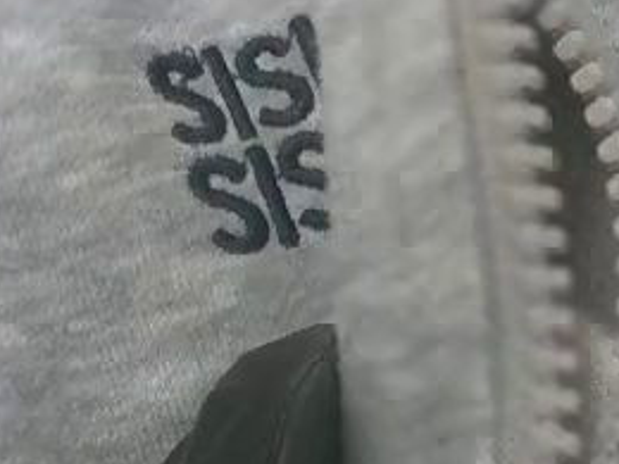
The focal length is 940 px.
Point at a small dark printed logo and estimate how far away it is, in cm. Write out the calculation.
Pixel: (260, 179)
Edges: (232, 56), (281, 245)
Size in pixels = sqrt((281 - 232)^2 + (245 - 56)^2) = 195 px
Actual size ≈ 2.1 cm
Depth = focal length * actual size / size in pixels = 940 * 2.1 / 195 = 10.1 cm
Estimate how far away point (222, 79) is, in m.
0.101
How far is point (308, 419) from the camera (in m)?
0.083
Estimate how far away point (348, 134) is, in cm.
9.2
